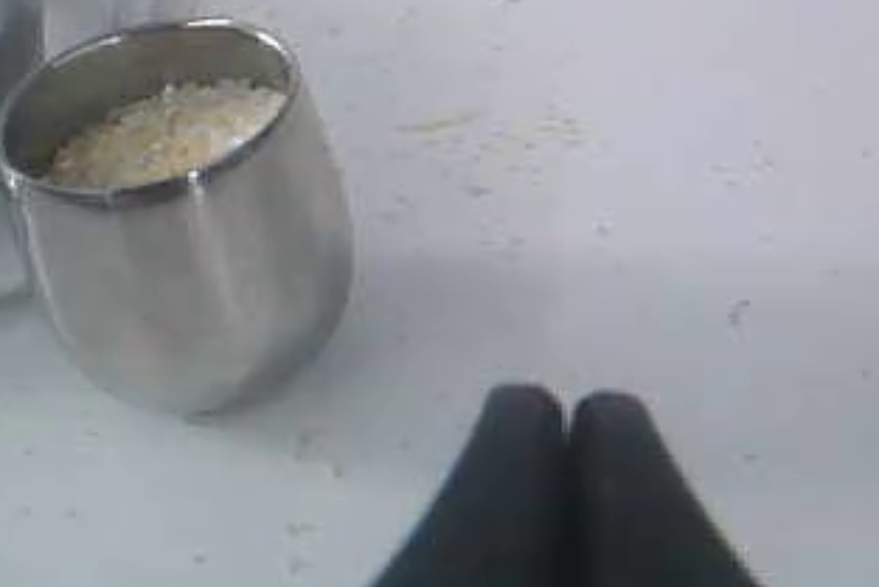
The real width of the cup is roughly 7.1cm.
Relative to the camera, the cup sits at a depth of 29.7cm.
